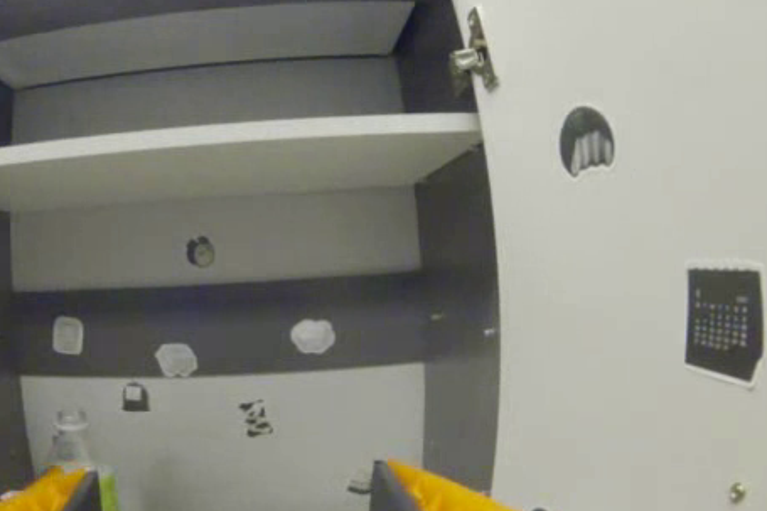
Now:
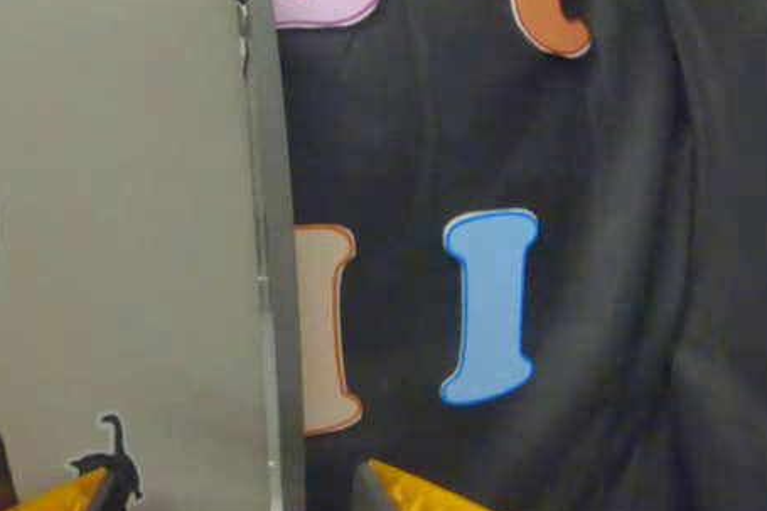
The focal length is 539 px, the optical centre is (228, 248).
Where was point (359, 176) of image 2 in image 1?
hidden
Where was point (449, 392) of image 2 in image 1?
hidden
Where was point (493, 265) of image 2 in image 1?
hidden
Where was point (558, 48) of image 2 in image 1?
hidden
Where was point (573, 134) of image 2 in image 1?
hidden
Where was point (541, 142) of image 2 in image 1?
hidden
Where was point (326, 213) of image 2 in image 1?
hidden
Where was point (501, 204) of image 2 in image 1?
hidden
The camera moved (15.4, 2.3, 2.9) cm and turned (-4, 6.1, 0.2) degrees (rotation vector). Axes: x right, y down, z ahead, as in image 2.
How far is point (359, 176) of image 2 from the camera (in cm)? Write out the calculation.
Same point in image 1: hidden, so can't triangulate
Estimated depth: about 67.5 cm
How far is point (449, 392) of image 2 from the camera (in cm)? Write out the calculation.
Same point in image 1: hidden, so can't triangulate
Estimated depth: about 72.4 cm
